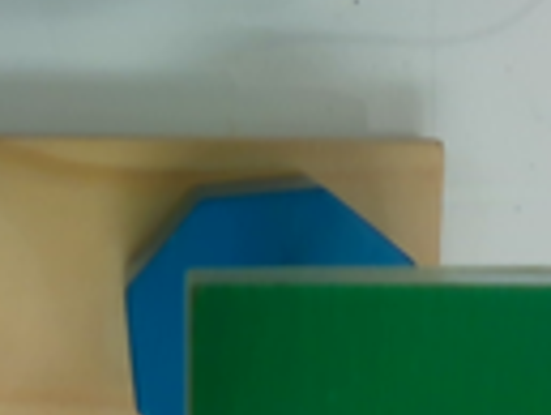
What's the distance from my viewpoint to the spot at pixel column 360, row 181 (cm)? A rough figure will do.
34 centimeters
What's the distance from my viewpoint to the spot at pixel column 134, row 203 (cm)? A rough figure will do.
34 centimeters
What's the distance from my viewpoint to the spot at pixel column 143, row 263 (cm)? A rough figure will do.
31 centimeters
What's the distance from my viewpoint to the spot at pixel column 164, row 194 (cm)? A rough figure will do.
34 centimeters
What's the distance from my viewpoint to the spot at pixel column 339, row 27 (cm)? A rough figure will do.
36 centimeters
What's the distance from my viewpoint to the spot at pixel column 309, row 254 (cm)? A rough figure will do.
31 centimeters
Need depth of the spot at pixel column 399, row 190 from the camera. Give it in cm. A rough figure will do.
35 centimeters
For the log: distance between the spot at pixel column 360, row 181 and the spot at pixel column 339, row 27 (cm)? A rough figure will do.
4 centimeters
